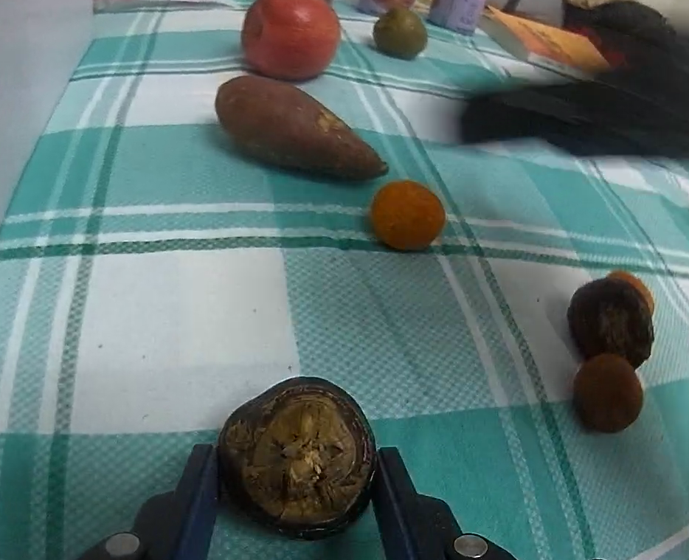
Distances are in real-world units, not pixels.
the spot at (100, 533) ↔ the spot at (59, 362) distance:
6.0 centimetres.
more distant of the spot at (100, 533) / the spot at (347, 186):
The spot at (347, 186).
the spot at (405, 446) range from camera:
13.9 centimetres.
